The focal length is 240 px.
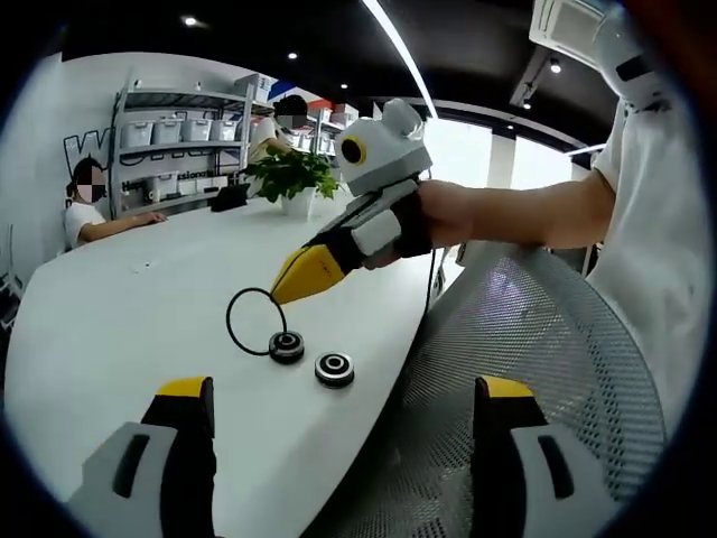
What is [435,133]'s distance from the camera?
15.714 feet

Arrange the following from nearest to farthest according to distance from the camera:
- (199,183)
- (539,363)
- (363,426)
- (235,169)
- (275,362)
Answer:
1. (539,363)
2. (363,426)
3. (275,362)
4. (199,183)
5. (235,169)

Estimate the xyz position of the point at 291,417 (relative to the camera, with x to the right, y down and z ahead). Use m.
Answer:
(-0.059, 0.138, 0.191)

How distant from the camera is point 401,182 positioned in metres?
0.181

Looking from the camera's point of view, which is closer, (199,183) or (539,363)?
(539,363)

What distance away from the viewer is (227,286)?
397 millimetres

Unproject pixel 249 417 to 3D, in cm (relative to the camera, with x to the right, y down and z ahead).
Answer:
(-10.0, 13.9, 18.1)

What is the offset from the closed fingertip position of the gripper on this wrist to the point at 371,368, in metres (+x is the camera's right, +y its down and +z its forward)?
(0.018, 0.054, 0.149)

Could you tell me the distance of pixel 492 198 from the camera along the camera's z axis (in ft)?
0.680

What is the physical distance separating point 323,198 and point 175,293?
128.3 centimetres

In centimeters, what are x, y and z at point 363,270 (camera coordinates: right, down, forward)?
(2.2, -0.5, 52.1)

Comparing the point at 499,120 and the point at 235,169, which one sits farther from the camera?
the point at 499,120

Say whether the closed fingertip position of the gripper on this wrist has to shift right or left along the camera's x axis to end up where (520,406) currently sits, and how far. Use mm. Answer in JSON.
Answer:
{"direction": "right", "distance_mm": 64}

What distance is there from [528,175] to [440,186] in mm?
6038

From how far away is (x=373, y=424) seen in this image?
19.5 cm

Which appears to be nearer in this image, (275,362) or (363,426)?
(363,426)

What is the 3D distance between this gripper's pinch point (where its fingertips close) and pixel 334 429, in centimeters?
11.4

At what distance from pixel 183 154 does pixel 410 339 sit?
3079 mm

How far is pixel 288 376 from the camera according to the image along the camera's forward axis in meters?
0.239

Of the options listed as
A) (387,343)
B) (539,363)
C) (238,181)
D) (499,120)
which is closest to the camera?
(539,363)

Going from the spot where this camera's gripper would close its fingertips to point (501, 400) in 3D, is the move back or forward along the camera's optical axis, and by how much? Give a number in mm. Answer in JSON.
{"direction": "back", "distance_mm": 42}

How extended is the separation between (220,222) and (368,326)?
2.538 feet

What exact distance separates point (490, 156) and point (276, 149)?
5.485m

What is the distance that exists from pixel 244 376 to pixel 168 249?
1.772ft

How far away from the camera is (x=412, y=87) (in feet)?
12.316

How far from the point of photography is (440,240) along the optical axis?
223 mm

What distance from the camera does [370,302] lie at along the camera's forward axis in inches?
15.82
